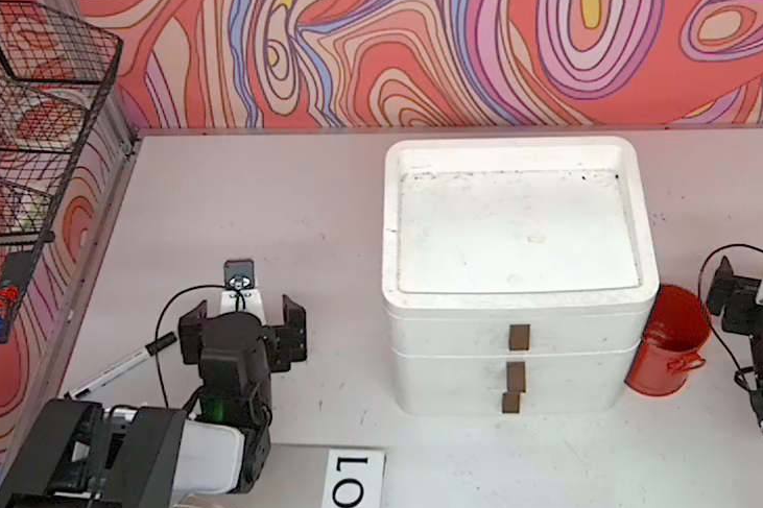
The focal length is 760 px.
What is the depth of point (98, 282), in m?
1.06
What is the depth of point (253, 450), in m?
0.71
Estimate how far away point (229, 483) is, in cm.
67.2
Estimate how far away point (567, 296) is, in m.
0.74
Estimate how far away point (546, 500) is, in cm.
86.7
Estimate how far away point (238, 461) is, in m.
0.68
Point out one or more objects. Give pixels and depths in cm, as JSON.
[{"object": "white three-drawer cabinet", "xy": [519, 274], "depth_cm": 76.9}]
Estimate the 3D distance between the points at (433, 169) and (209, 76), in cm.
51.1
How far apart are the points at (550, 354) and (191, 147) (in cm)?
73.9
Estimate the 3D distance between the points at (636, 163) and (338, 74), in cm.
54.5
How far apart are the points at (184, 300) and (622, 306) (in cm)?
44.0
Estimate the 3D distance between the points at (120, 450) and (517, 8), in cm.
80.0
